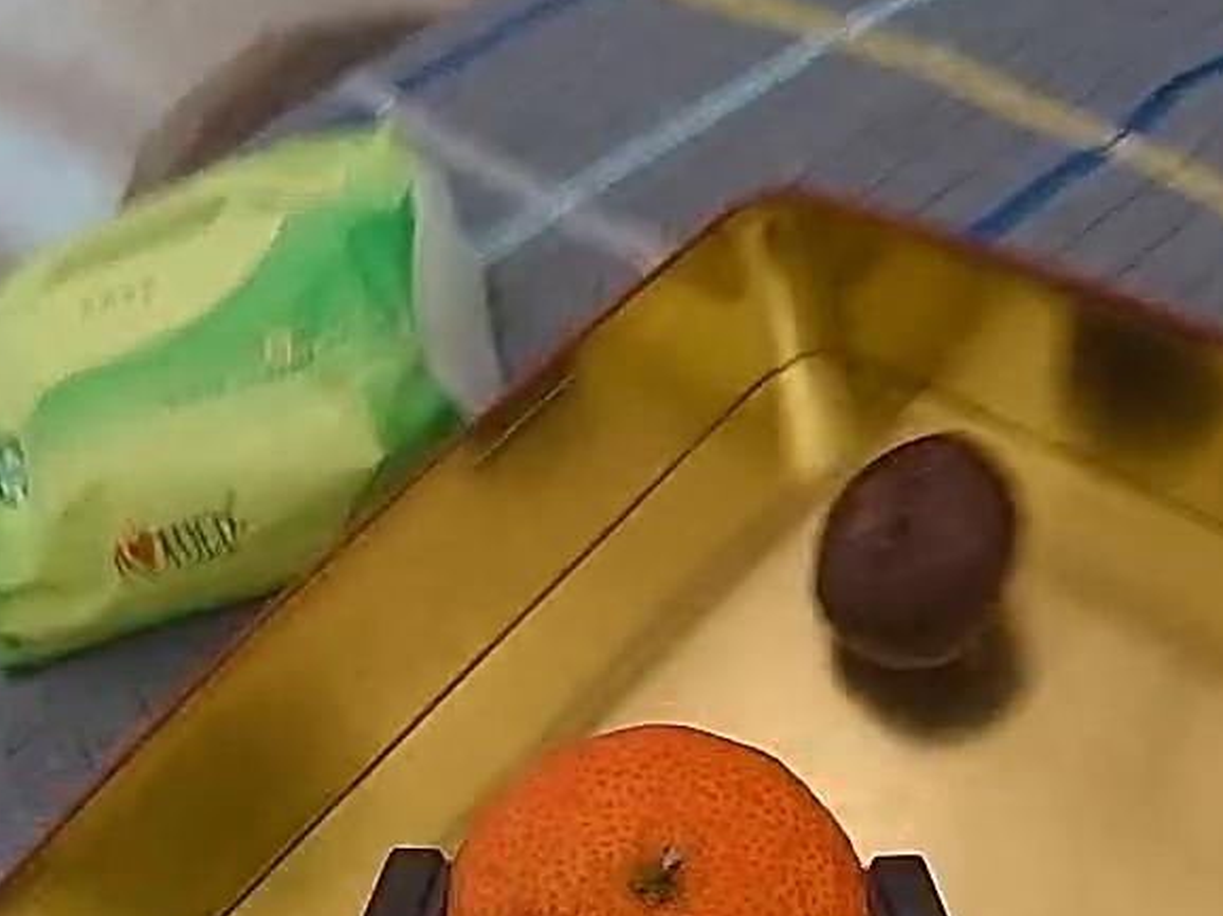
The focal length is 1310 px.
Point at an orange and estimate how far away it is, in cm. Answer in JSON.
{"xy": [661, 904], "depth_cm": 10.3}
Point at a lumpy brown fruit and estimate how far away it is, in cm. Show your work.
Pixel: (919, 540)
Edges: (886, 668), (944, 434)
Size in the image = sqrt((944 - 886)**2 + (668 - 434)**2) = 241 px
Actual size ~ 4.1 cm
Distance = focal length * actual size / size in the image = 1310 * 4.1 / 241 = 22.3 cm
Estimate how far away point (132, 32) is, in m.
0.86
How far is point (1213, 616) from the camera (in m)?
0.22
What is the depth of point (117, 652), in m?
0.28
